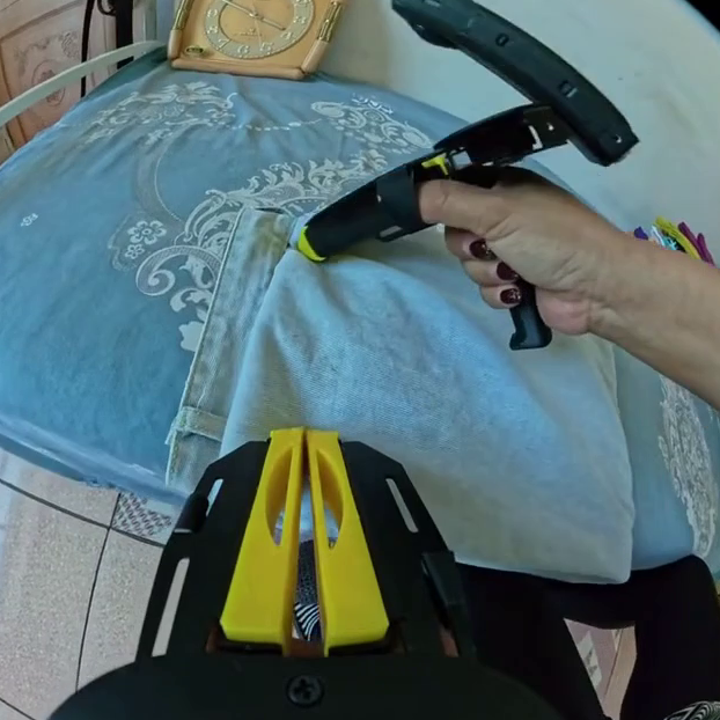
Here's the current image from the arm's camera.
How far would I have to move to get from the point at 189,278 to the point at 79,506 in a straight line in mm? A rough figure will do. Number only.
938
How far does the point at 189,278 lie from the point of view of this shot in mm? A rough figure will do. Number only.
346
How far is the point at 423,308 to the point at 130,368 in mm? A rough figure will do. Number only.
297
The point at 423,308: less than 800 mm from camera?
Yes
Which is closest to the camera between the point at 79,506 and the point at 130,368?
point at 130,368
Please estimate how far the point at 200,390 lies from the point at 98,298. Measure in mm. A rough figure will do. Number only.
206
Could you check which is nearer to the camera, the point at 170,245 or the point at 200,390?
point at 200,390
